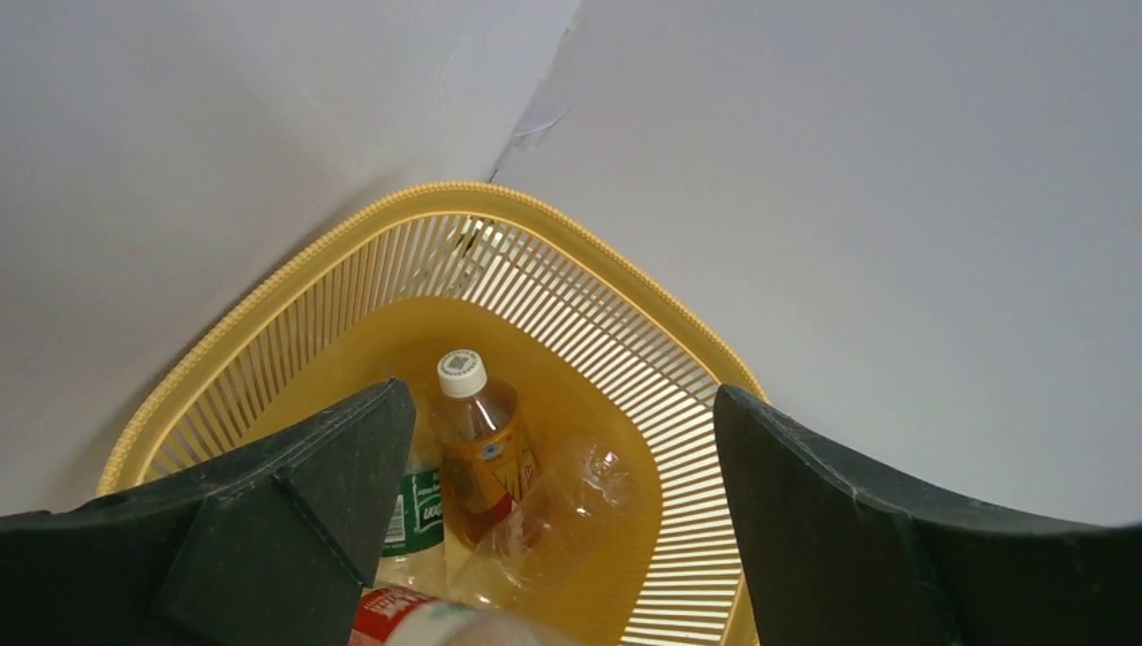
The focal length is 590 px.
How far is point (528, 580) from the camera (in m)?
0.413
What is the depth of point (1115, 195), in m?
0.373
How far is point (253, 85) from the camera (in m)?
0.171
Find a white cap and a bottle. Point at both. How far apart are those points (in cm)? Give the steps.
White cap: at (462, 373), depth ~ 38.3 cm
Bottle: at (489, 464), depth ~ 40.5 cm
Difference across the image ~ 6.7 cm
Depth difference = 40.5 - 38.3 = 2.2 cm
Total distance = sqrt(difference across the image**2 + depth difference**2) = sqrt(6.7**2 + 2.2**2) = 7.1 cm
